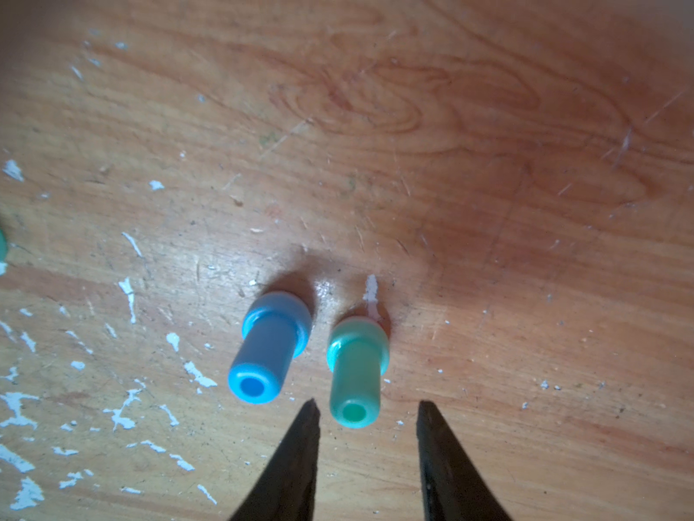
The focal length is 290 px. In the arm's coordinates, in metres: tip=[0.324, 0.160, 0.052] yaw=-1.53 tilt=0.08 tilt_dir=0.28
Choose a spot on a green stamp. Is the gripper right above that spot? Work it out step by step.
Green stamp: pixel (357, 374)
Spot straight below the gripper: (371, 411)
Error right in the image ≈ -0.006 m
Error up in the image ≈ 0.008 m
Image right, in the arm's axes = (cos(yaw), sin(yaw)) = (cos(-1.53), sin(-1.53)) = (0.041, -0.999)
Image up, in the arm's axes = (-sin(yaw), cos(yaw)) = (0.999, 0.041)
Move = error right · image right + error up · image up = -0.006 · (0.041, -0.999) + 0.008 · (0.999, 0.041) = (0.008, 0.006) m
Target = tip + move = (0.324, 0.160) + (0.008, 0.006) = (0.332, 0.166) m
Length of the move = √(0.008² + 0.006²) = 0.010 m
Lined up (within 0.02 m)? 0.010 < 0.02, so yes
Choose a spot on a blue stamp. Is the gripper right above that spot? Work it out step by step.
Blue stamp: pixel (272, 351)
Spot straight below the gripper: (371, 411)
Error right in the image ≈ -0.033 m
Error up in the image ≈ 0.019 m
Image right, in the arm's axes = (cos(yaw), sin(yaw)) = (cos(-1.53), sin(-1.53)) = (0.041, -0.999)
Image up, in the arm's axes = (-sin(yaw), cos(yaw)) = (0.999, 0.041)
Move = error right · image right + error up · image up = -0.033 · (0.041, -0.999) + 0.019 · (0.999, 0.041) = (0.018, 0.034) m
Target = tip + move = (0.324, 0.160) + (0.018, 0.034) = (0.342, 0.194) m
Length of the move = √(0.018² + 0.034²) = 0.038 m
Lined up (within 0.02 m)? 0.038 ≥ 0.02, so no
